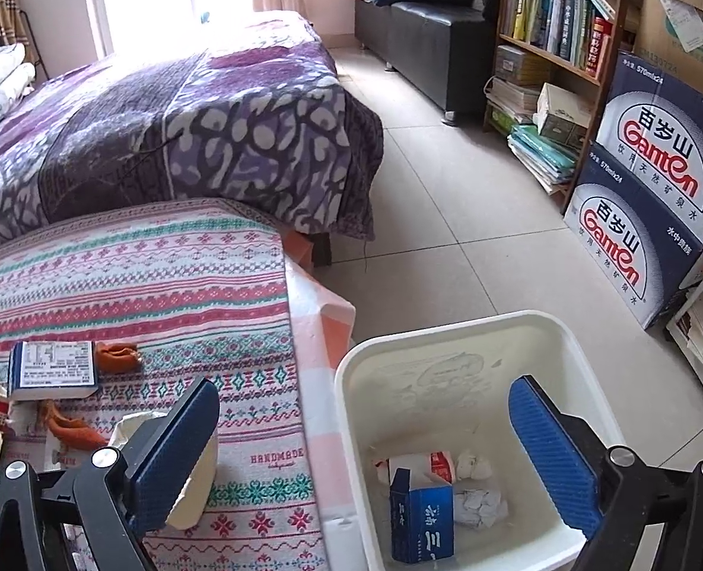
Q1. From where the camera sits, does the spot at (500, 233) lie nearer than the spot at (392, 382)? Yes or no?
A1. no

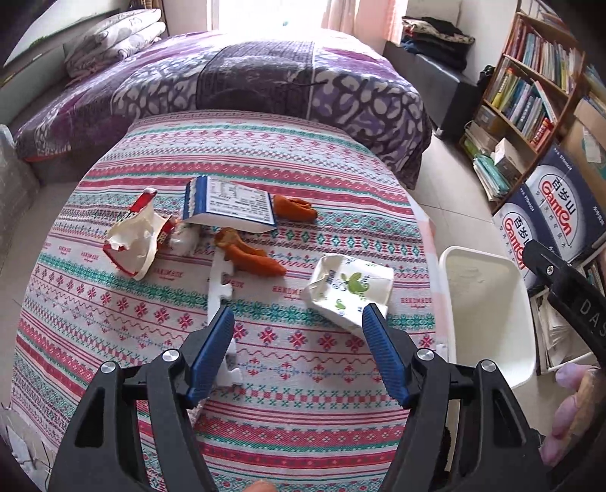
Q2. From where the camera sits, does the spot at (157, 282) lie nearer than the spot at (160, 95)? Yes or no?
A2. yes

